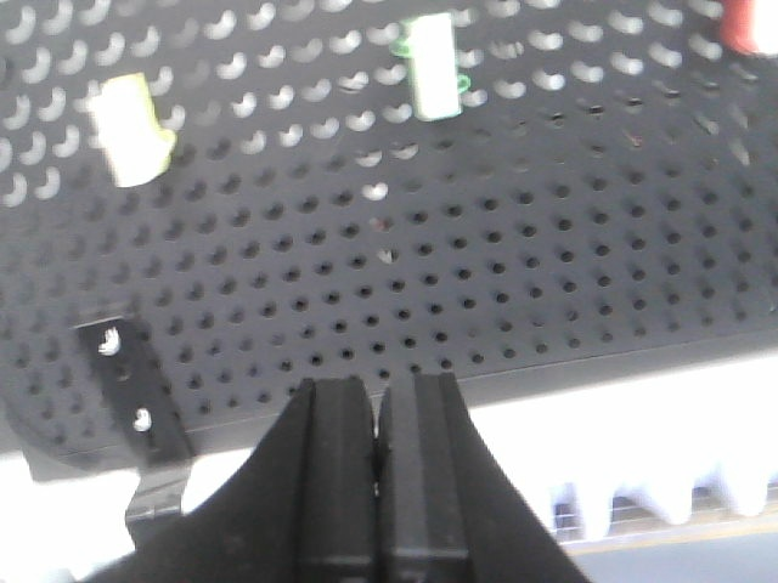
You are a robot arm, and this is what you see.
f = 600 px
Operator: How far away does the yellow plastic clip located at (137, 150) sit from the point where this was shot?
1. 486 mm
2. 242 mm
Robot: 2.
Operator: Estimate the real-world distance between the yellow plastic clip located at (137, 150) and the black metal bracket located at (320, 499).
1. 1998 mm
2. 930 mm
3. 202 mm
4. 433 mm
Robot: 3.
